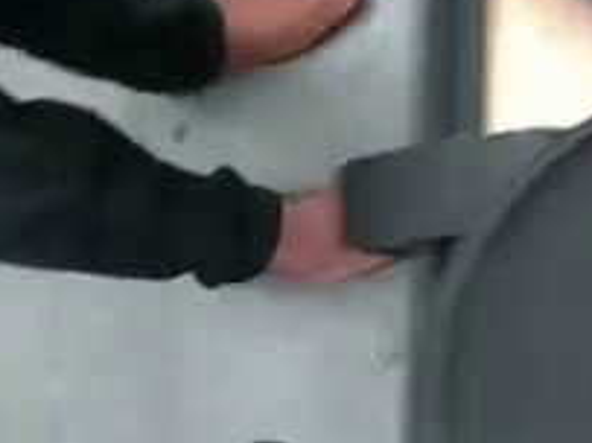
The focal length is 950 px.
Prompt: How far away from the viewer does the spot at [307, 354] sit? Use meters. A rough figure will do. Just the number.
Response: 1.17

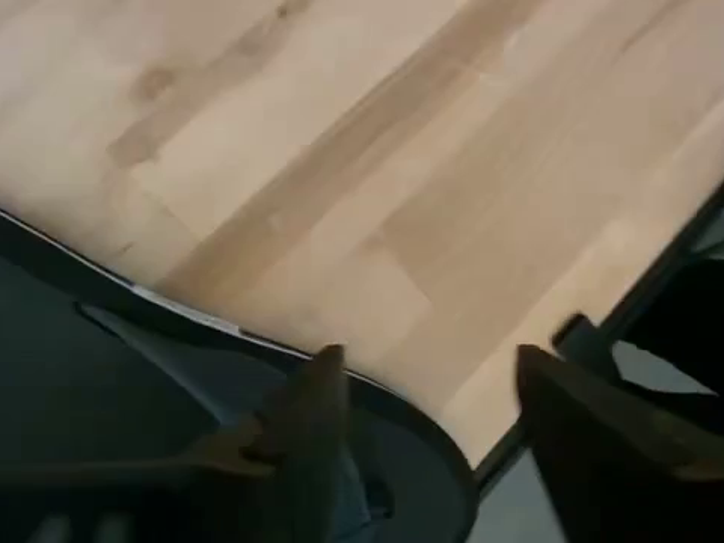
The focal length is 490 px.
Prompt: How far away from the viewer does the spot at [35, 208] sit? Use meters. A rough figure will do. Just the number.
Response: 0.17

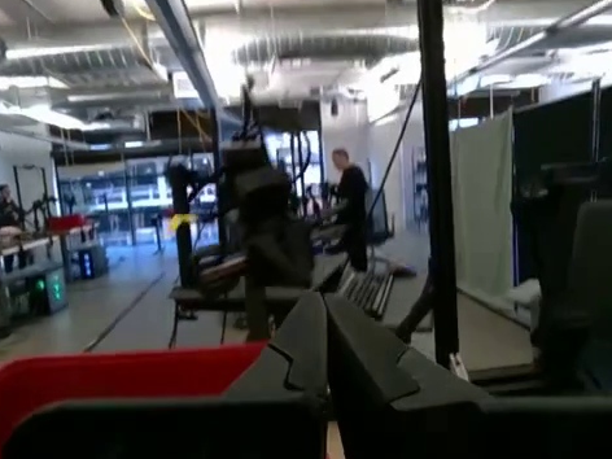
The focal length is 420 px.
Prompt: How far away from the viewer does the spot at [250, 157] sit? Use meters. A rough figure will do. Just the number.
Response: 0.50

